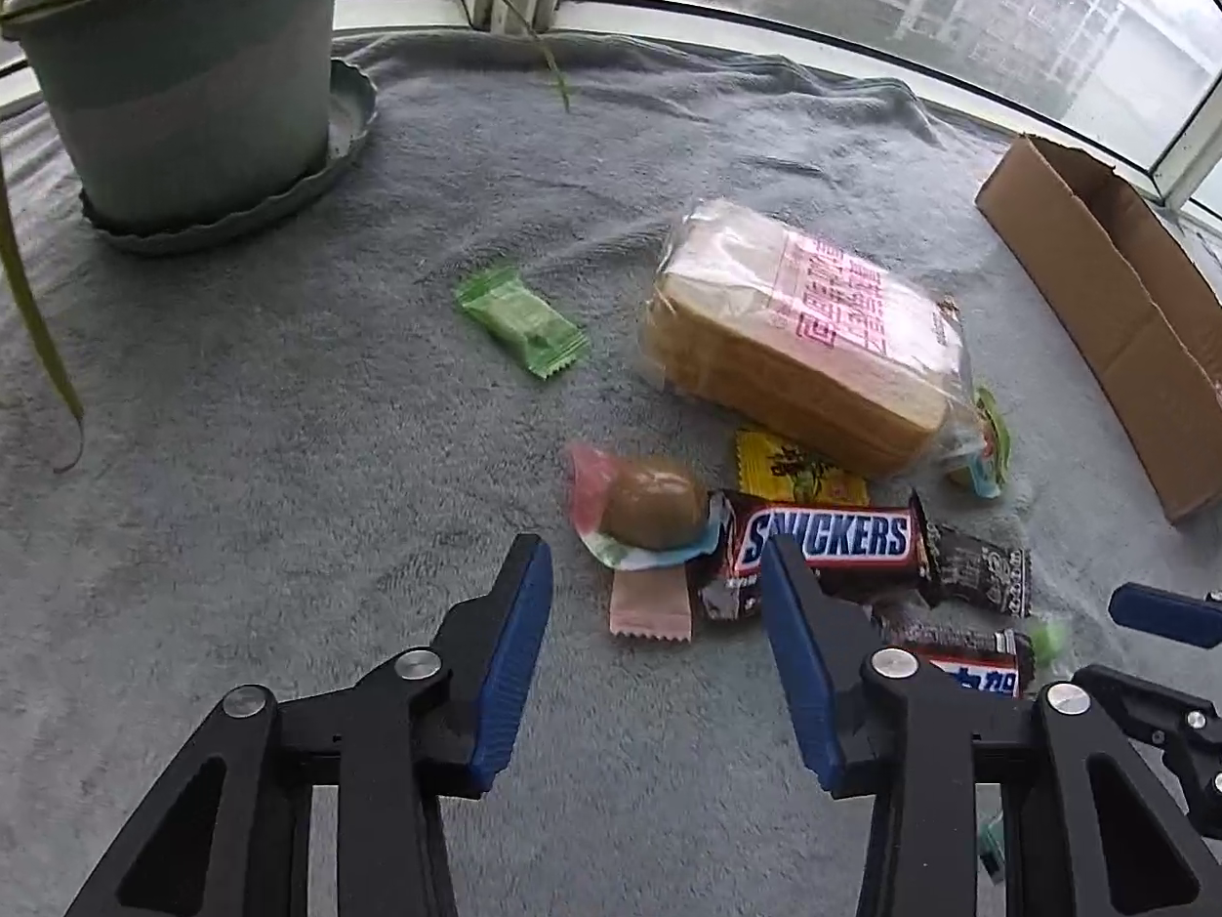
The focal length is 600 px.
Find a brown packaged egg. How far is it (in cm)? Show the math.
Position in the image: (654, 506)
Opposite edges: (607, 492), (706, 514)
Size in pixels = √((706 − 607)² + (514 − 492)²) = 101 px
Real size ≈ 2.7 cm
Distance = focal length × real size ÷ size in pixels = 600 × 2.7 ÷ 101 = 16.0 cm
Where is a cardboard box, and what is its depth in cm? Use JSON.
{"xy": [1131, 299], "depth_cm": 24.4}
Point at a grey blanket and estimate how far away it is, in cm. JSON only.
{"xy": [312, 462], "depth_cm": 15.0}
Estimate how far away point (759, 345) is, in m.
0.17
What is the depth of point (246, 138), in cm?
16.1
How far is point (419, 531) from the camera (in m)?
0.15
